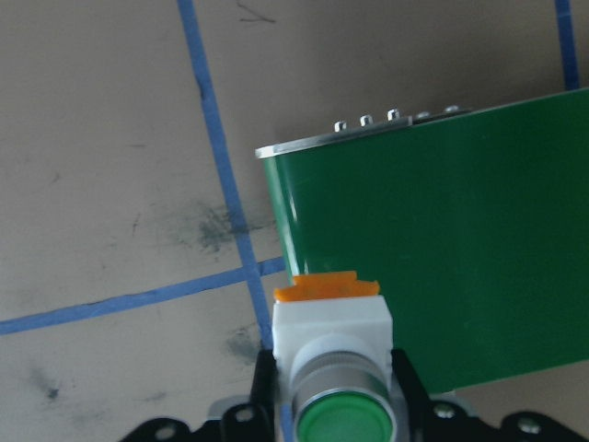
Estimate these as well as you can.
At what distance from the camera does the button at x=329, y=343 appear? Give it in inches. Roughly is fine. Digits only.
5
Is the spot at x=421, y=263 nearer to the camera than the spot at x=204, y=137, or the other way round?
spot at x=421, y=263
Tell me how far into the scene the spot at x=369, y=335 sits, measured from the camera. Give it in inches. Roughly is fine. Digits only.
5
